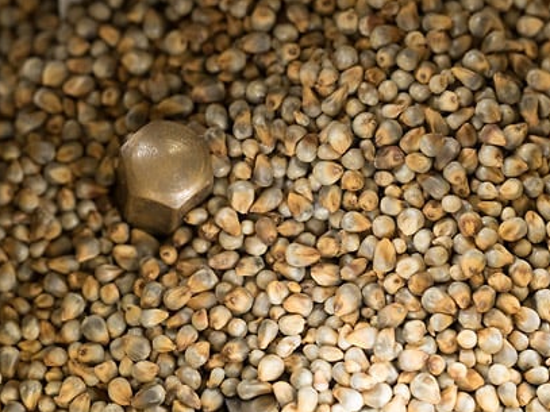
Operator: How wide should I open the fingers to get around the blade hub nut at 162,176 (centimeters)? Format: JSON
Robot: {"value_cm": 1.0}
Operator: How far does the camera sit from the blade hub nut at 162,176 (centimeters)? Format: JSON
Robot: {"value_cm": 20.5}
